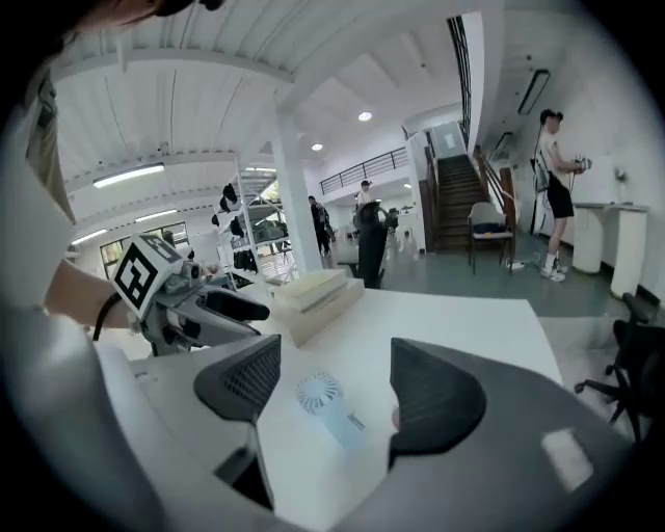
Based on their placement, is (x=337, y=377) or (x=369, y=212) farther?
(x=369, y=212)

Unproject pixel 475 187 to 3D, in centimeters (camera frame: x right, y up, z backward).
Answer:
(347.9, 185.9, -292.9)

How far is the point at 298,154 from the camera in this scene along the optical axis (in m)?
1.634

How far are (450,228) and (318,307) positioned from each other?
343.1 centimetres

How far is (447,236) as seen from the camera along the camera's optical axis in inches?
105.14

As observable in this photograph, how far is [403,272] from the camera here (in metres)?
2.129

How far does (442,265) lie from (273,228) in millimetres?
2301

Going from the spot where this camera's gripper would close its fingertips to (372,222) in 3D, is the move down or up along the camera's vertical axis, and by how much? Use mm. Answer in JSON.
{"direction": "up", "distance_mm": 275}

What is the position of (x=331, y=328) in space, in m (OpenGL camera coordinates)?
(-0.012, -0.180, -0.398)

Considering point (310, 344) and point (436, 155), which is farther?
point (436, 155)

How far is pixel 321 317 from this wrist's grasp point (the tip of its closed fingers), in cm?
31.4

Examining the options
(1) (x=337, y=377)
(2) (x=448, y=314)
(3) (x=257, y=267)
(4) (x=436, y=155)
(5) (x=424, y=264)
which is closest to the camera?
(1) (x=337, y=377)

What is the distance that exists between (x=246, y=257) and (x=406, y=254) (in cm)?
276.5

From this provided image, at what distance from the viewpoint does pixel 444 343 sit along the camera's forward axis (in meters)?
0.267

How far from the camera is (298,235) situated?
5.528ft

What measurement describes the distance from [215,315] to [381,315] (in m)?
0.393

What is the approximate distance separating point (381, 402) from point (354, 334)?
18.2 centimetres

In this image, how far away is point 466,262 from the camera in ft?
6.094

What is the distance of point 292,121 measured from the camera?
5.018ft

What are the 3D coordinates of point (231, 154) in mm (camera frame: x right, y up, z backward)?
(-2007, 2048, -2299)

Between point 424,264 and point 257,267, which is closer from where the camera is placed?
point 257,267

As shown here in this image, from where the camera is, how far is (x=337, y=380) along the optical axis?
0.801 ft

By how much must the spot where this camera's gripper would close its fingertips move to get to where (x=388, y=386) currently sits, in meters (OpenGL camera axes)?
(0.094, -0.156, -0.109)

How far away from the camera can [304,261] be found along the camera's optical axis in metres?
1.750

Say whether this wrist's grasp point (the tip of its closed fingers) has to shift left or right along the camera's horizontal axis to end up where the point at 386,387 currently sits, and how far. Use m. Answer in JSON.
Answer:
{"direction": "right", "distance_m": 0.090}

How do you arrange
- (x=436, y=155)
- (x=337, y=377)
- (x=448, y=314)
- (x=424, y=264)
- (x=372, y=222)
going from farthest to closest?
(x=436, y=155)
(x=424, y=264)
(x=372, y=222)
(x=448, y=314)
(x=337, y=377)

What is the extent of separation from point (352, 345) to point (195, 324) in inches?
11.94
